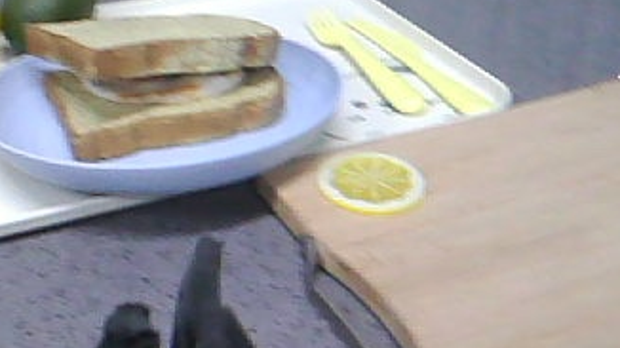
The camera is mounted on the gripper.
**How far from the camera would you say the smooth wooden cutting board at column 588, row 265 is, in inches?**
17.5 inches

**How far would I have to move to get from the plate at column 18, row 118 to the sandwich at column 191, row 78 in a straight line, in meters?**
0.115 meters

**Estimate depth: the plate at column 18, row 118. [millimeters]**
582 millimeters

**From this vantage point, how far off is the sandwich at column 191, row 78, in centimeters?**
54.8 centimeters

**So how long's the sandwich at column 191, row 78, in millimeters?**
146 millimeters

